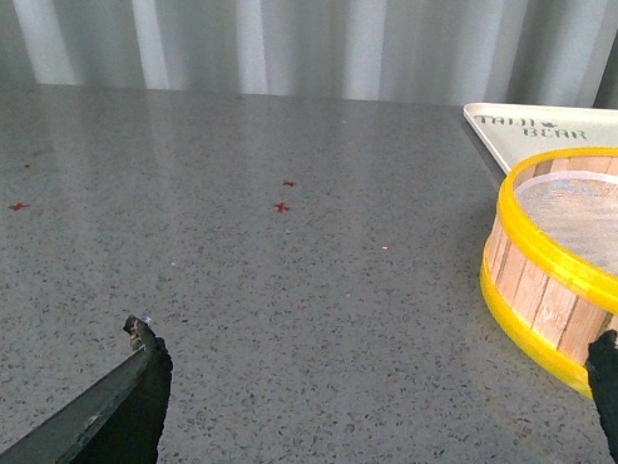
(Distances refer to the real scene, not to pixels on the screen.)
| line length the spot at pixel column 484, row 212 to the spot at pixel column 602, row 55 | 400 millimetres |
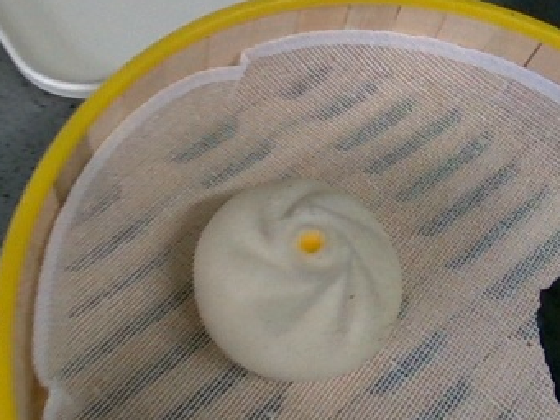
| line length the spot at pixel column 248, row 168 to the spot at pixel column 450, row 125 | 76 millimetres |
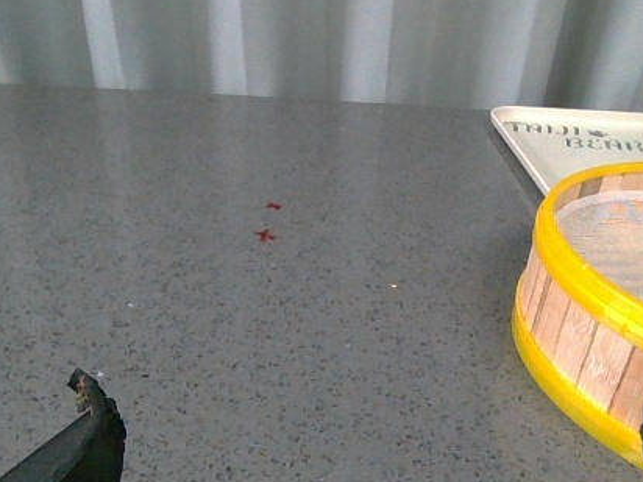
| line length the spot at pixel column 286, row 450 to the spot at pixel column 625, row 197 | 258 millimetres |
